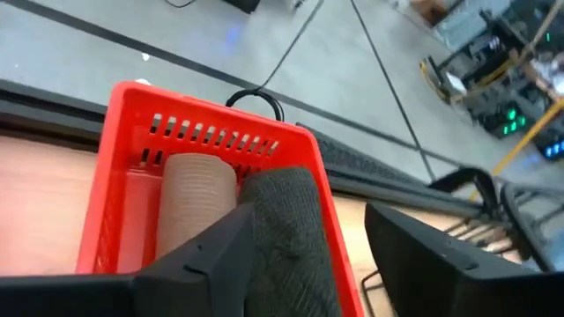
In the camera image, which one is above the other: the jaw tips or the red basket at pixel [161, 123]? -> The red basket at pixel [161, 123] appears above the jaw tips in the camera image.
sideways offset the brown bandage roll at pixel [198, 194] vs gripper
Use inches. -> Best guess: 2.1 inches to the left.
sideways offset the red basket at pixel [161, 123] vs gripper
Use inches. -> Best guess: 2.8 inches to the left.
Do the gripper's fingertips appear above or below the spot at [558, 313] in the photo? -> In the photo, the gripper's fingertips are above the spot at [558, 313].
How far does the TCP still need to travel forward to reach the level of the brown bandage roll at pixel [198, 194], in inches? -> 1.2 inches in the pointing direction.
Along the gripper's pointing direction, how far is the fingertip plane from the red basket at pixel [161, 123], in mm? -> 43 millimeters from the fingertips.
